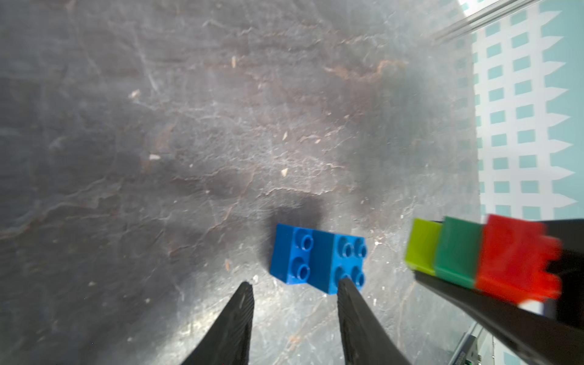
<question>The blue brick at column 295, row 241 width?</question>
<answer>2.4 cm.</answer>
